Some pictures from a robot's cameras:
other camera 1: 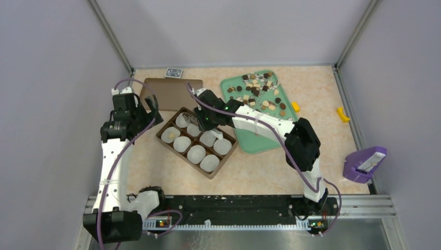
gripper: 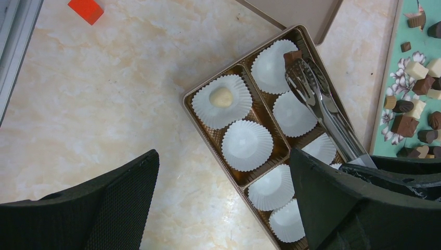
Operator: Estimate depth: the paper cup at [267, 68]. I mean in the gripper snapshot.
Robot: ~34.2cm
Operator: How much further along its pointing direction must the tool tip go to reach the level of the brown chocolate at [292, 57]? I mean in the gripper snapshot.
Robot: ~18.1cm
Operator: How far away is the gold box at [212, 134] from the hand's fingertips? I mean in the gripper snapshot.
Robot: ~18.0cm
